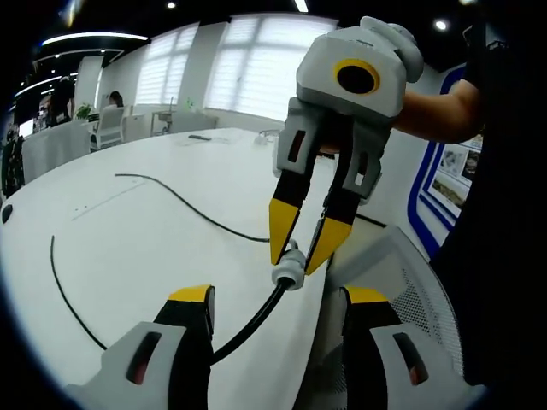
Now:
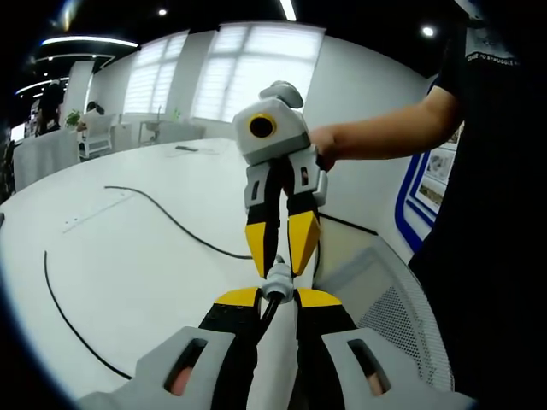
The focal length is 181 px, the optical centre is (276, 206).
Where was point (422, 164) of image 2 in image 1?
[436, 158]
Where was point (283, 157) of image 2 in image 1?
moved
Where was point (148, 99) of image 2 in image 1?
[159, 91]
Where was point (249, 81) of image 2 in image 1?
[263, 72]
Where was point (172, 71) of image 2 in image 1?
[183, 63]
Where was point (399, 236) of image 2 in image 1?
[411, 230]
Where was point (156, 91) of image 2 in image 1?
[168, 83]
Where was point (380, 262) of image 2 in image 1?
[396, 252]
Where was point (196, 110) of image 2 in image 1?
[208, 101]
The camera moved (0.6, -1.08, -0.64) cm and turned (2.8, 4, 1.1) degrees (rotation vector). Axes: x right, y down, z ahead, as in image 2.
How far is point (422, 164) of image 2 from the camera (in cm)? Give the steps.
Same point in image 1: (436, 158)
Lens distortion: too large to triangulate
Depth by eye ≈ 144.9 cm
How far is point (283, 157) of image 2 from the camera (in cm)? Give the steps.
Same point in image 1: it moved, so can't triangulate
Depth by eye ≈ 20.0 cm
